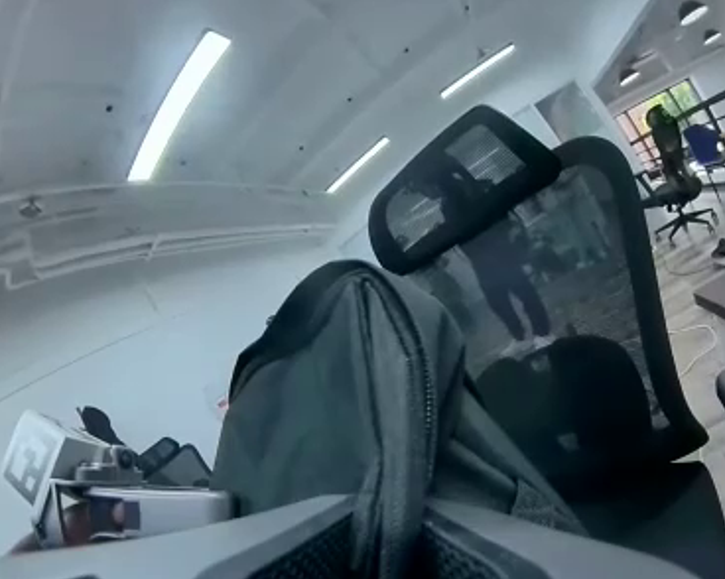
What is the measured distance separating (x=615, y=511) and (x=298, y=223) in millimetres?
5044

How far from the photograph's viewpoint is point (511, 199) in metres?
0.465

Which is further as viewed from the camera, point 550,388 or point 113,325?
point 113,325

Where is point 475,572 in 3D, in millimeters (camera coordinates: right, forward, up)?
(28, 50, -70)

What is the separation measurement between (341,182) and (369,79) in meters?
1.602

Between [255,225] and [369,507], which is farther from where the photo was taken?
[255,225]

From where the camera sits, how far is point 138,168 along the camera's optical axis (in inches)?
77.69

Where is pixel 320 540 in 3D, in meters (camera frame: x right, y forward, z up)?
(-0.014, 0.065, -0.070)

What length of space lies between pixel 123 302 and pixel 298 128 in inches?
124.65

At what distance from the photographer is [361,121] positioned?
4685mm

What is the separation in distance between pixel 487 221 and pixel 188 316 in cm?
337.9

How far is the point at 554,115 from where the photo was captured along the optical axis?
4.105m

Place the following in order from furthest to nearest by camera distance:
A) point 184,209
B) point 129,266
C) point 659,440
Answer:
point 184,209 > point 129,266 > point 659,440

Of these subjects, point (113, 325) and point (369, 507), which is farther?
point (113, 325)

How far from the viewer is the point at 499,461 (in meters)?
0.101

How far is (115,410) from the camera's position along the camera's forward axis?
204.4cm

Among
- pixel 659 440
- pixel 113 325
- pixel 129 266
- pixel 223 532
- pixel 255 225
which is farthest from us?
pixel 255 225

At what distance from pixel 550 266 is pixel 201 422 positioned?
3.067 metres

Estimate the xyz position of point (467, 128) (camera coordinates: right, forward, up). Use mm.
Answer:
(167, 466, 272)

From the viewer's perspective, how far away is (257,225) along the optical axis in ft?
13.752

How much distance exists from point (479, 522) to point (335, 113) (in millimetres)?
5018

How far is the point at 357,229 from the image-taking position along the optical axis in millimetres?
5634

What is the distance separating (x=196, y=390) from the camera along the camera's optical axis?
266.4 cm
